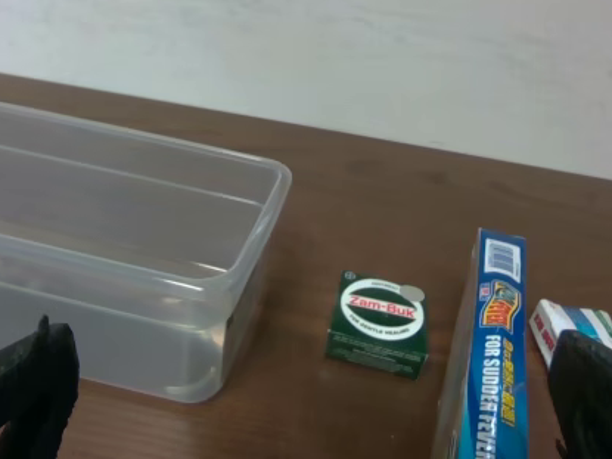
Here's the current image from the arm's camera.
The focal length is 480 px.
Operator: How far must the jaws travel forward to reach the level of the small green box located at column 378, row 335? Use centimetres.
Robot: 16.1 centimetres.
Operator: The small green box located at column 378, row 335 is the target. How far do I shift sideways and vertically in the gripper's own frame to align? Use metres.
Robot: Move the gripper 0.040 metres right and 0.133 metres down.
